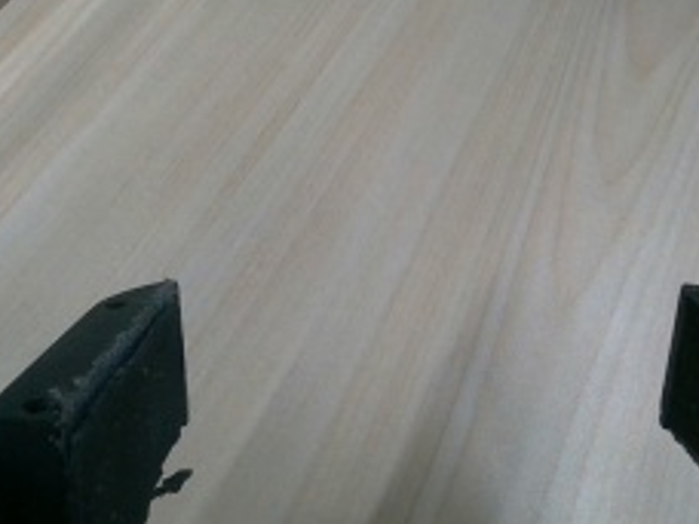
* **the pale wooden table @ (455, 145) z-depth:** 17 centimetres
